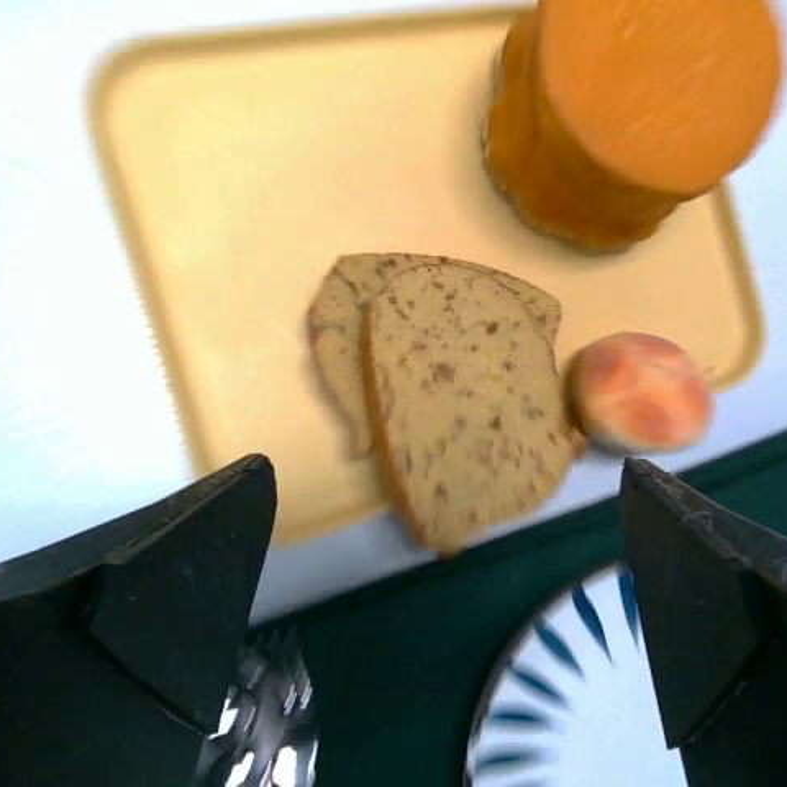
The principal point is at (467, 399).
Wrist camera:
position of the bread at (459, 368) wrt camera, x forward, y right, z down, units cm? 25.8, -0.3, -1.3
